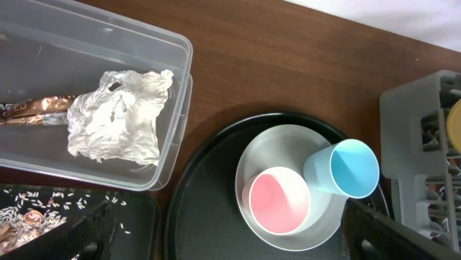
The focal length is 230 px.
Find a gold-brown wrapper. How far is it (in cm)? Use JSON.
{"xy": [36, 109], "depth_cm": 29.4}
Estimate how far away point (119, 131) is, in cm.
29.1
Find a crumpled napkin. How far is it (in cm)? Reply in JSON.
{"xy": [118, 115], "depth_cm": 29.3}
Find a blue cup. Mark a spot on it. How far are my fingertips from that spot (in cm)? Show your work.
Where the fingertips would meet: pixel (228, 213), depth ≈ 9.5 cm
Blue cup: pixel (354, 170), depth ≈ 34.5 cm
Ahead = object depth - fingertip depth = 34.5 - 9.5 = 25.0 cm
Right of the fingertips ≈ 18.3 cm
Down from the fingertips ≈ 2.5 cm
Distance = √(ahead² + right² + down²) = √(25.0² + 18.3² + 2.5²) = 31.1 cm
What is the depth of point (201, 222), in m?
0.334
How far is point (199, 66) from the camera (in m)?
0.391
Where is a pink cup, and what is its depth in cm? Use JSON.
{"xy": [277, 201], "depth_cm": 29.0}
